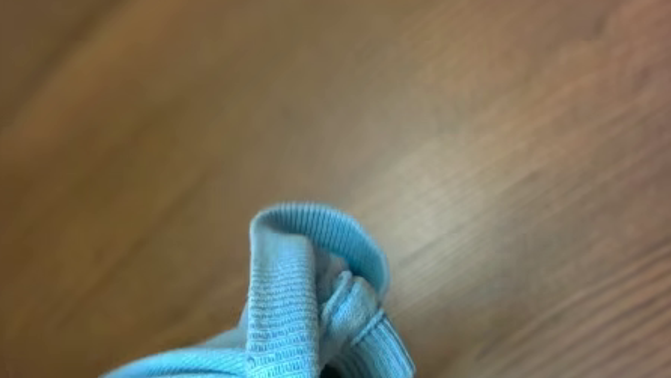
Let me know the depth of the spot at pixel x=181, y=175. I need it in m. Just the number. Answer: 0.512
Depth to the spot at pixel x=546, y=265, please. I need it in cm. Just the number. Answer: 38.9
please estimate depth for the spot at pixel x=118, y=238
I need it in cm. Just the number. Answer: 52.5
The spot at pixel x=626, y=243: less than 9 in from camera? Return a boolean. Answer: false
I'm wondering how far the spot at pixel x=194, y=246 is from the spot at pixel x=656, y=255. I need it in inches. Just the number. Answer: 15.6
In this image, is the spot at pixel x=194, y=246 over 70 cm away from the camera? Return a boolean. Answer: false
